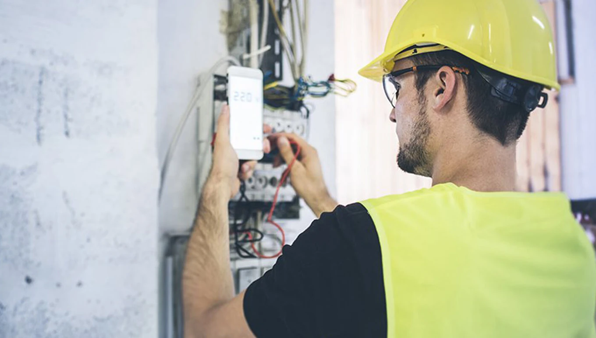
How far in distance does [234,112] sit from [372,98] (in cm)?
79

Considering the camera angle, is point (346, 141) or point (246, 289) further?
point (346, 141)

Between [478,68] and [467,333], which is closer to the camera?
[467,333]

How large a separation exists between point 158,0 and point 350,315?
935 millimetres

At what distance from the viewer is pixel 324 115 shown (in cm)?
162

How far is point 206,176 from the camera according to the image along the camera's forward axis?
4.27 ft

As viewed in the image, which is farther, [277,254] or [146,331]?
[277,254]

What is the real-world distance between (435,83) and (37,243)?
777 millimetres

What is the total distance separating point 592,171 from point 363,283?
2.69 m

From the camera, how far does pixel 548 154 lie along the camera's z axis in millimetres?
2768

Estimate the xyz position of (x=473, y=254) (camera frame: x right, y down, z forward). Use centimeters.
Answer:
(25, 12, 69)

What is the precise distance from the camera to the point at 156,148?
3.32 ft

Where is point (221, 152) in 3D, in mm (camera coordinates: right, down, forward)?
(-181, -39, 1171)

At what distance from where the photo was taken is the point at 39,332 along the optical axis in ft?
2.82

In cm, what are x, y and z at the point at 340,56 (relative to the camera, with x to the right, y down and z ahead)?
(15, -40, 173)

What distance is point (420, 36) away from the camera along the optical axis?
934mm

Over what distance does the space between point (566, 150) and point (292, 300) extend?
260 centimetres

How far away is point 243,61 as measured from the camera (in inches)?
53.9

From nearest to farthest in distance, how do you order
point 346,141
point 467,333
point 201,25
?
point 467,333 < point 201,25 < point 346,141

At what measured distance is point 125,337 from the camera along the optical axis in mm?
947

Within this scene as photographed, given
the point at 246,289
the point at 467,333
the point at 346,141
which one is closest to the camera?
the point at 467,333

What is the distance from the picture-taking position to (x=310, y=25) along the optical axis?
5.19ft

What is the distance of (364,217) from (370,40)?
124 cm
